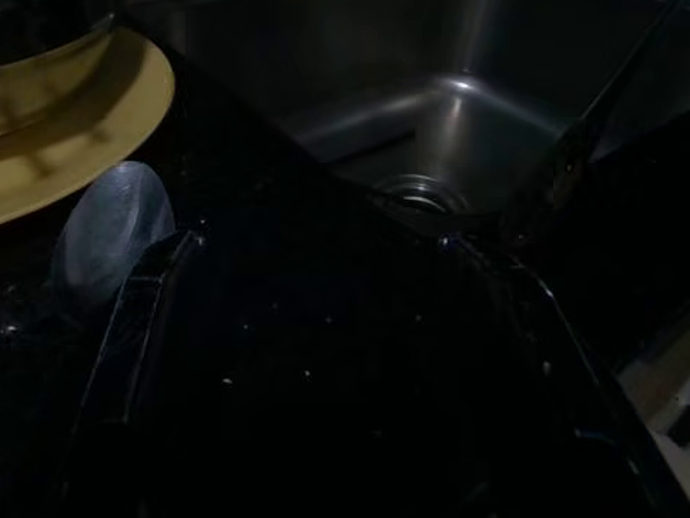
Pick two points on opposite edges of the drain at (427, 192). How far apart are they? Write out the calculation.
Physical size ≈ 8.9 cm
Edges: (388, 177), (465, 207)
Size in pixels = √((465 − 388)² + (207 − 177)²) = 83 px
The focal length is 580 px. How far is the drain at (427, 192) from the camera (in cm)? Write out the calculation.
Distance = focal length × physical size ÷ size in pixels = 580 × 8.9 ÷ 83 = 62.2 cm
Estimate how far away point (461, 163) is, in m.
0.69
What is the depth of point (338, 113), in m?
0.69
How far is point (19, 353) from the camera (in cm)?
17.9
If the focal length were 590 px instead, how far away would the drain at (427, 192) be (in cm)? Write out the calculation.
Distance = focal length × physical size ÷ size in pixels = 590 × 8.9 ÷ 83 = 63.3 cm
